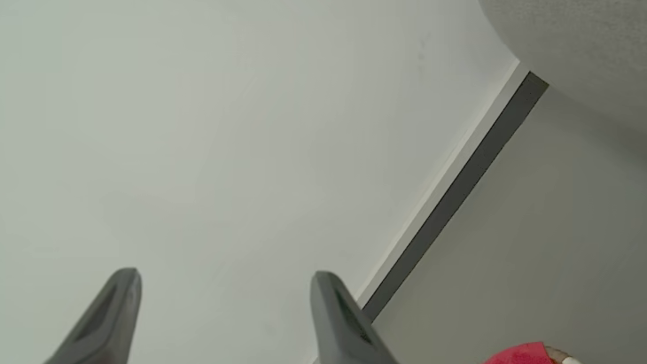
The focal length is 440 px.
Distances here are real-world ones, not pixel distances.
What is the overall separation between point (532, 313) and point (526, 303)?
0.019 m

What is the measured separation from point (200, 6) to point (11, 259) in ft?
1.779

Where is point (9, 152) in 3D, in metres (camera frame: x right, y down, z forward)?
(-0.485, -0.054, 0.609)

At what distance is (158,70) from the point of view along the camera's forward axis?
61.9 cm

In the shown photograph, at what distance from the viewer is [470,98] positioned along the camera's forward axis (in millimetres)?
747

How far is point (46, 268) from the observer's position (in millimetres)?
704

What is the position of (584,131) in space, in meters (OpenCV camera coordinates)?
(0.343, -0.063, 0.675)

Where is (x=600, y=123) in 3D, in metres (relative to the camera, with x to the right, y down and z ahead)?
(0.353, -0.071, 0.660)

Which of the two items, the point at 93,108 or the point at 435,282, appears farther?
the point at 435,282

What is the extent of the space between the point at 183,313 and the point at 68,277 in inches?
9.15

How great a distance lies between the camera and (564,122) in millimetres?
711

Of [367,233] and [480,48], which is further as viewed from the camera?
[367,233]

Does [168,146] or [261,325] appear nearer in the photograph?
[168,146]

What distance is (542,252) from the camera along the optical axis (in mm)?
651

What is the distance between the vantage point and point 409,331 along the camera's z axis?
815 millimetres

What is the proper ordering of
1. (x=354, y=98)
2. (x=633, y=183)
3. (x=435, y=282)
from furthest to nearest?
(x=435, y=282)
(x=354, y=98)
(x=633, y=183)

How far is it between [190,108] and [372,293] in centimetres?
48.9

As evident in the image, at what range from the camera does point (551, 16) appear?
1.115 ft

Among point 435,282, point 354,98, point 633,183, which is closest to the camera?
point 633,183

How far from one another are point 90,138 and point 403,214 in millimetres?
543

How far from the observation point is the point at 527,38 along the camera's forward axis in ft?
1.271

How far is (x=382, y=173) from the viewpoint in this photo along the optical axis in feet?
2.526

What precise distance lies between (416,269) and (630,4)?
648 mm
